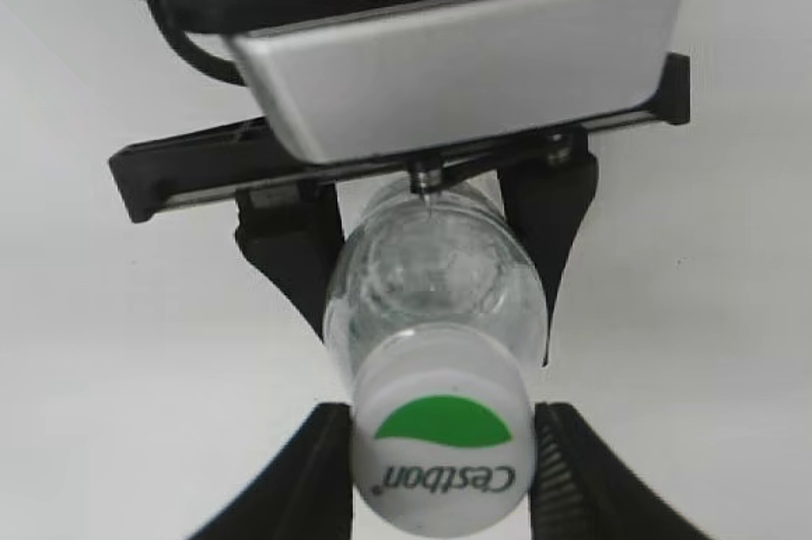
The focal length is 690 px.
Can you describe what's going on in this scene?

A clear bottle with a white cap marked with a green shape and the word Cestbon is in the middle of the view. Black gripper parts sit on either side of it, with a silver and black device across the top. The background is a plain, pale surface.

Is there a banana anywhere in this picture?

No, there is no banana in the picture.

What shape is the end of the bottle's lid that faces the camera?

Round, like a circle

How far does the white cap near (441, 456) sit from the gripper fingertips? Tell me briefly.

About 11 mm.

